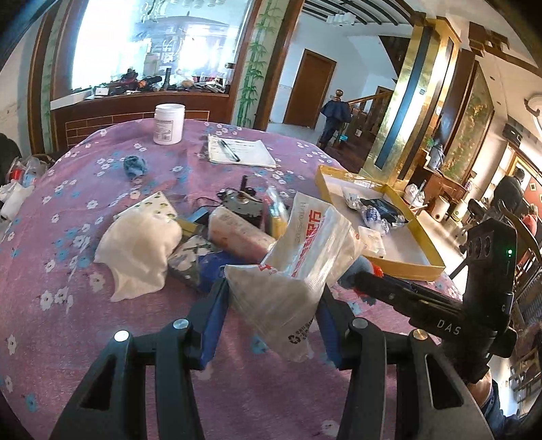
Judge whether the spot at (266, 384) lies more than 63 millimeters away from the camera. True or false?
True

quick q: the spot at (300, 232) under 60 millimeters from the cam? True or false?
False

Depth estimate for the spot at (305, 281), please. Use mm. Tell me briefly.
93 millimeters, roughly.

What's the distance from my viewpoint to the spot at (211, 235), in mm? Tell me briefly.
Roughly 234 millimeters from the viewpoint.

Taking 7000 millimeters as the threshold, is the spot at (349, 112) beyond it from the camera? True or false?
False

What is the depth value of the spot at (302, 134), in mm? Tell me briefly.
Roughly 4244 millimeters.

